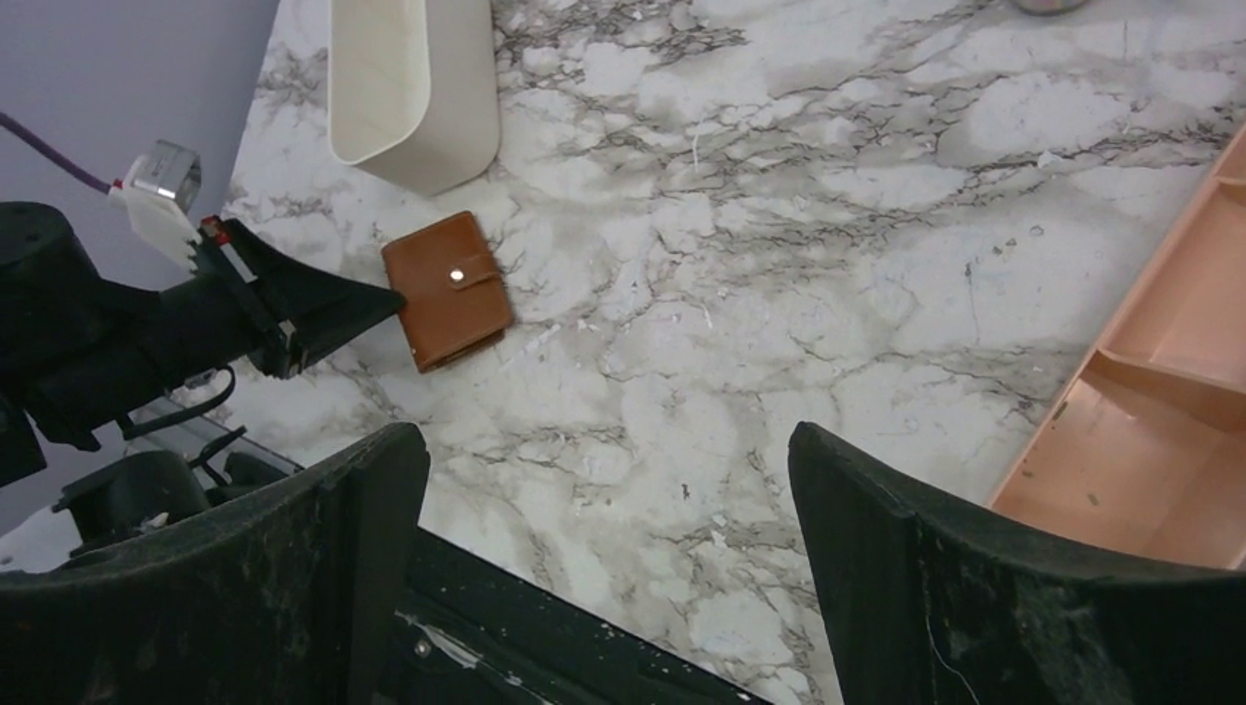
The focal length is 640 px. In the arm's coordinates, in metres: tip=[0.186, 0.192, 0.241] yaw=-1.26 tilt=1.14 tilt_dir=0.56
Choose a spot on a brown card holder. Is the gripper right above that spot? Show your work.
Brown card holder: pixel (456, 315)
Where the gripper would land: (821, 464)
Offset right in the picture ≈ -0.247 m
Offset up in the picture ≈ 0.112 m
Picture right, in the arm's axes = (cos(yaw), sin(yaw)) = (cos(-1.26), sin(-1.26)) = (0.306, -0.952)
Picture up, in the arm's axes = (-sin(yaw), cos(yaw)) = (0.952, 0.306)
Move = offset right × picture right + offset up × picture up = -0.247 × (0.306, -0.952) + 0.112 × (0.952, 0.306) = (0.031, 0.269) m
New position = tip + move = (0.186, 0.192) + (0.031, 0.269) = (0.217, 0.461) m
Distance to move = √(0.031² + 0.269²) = 0.271 m
Lined up (within 0.02 m)? 0.271 ≥ 0.02, so no
